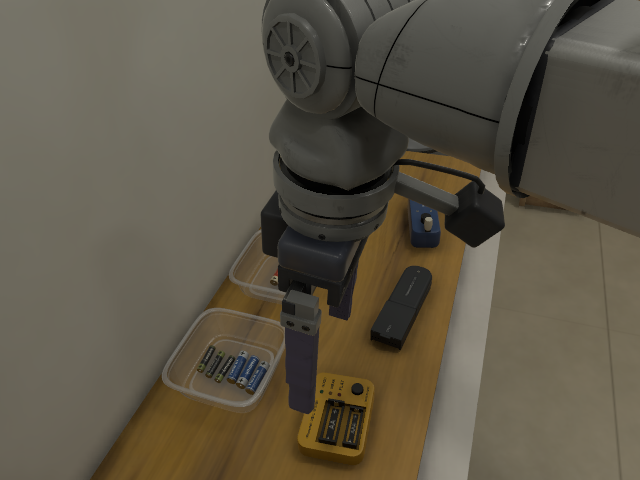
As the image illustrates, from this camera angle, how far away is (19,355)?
50.8cm

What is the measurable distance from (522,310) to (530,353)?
141mm

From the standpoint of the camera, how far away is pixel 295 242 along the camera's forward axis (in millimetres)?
284

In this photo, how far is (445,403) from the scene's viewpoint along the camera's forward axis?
2.344 ft

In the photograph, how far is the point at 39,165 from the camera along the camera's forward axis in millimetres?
492

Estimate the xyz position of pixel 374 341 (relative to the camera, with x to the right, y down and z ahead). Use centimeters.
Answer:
(8.2, 15.2, 78.0)

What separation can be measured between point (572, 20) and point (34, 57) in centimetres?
46.3

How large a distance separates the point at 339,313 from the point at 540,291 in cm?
115.5

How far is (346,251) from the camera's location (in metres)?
0.28

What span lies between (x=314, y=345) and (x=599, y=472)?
1.01 meters

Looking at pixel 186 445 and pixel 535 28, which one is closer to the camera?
pixel 535 28

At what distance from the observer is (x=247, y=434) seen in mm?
677

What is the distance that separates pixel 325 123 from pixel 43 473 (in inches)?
21.34

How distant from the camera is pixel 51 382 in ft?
1.82

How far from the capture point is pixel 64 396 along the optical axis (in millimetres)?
577

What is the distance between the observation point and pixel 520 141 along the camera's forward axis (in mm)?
173

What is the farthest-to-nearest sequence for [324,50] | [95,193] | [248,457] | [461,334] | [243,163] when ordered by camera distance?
[243,163]
[461,334]
[248,457]
[95,193]
[324,50]

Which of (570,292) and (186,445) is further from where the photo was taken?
(570,292)

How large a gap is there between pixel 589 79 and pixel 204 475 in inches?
24.91

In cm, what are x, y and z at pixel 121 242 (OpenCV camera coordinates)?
(-23.8, 0.3, 62.4)

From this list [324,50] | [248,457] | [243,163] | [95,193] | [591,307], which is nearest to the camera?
[324,50]

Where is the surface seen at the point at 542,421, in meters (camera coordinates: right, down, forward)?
(0.486, 0.396, 1.134)

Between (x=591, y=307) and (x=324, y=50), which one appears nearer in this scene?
(x=324, y=50)
